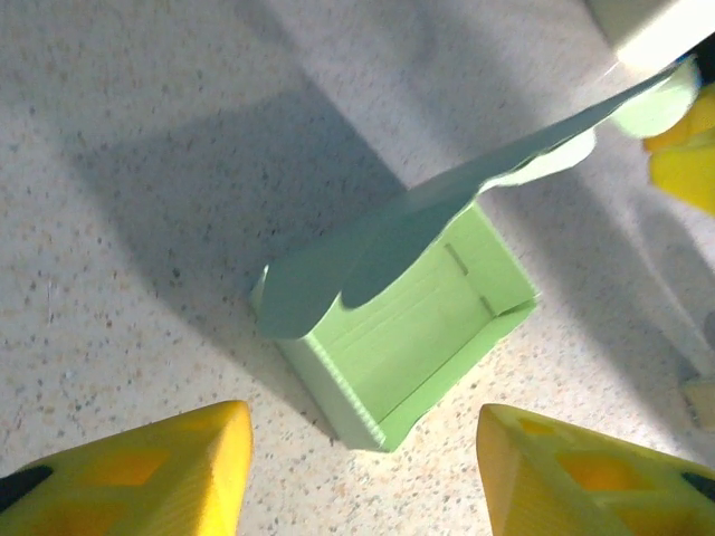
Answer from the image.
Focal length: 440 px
Input: Now determine: the point at (37, 146) or the point at (415, 28), which is farther from the camera?
Output: When the point at (37, 146) and the point at (415, 28) are compared by camera distance, the farther is the point at (415, 28).
Input: Along the viewing direction, how far away is the point at (683, 117)?
Output: Looking through the camera, the point at (683, 117) is about 21.1 centimetres away.
Input: Estimate how far from the lens the point at (484, 509) is.
Output: The distance from the camera to the point at (484, 509) is 25.7 centimetres.
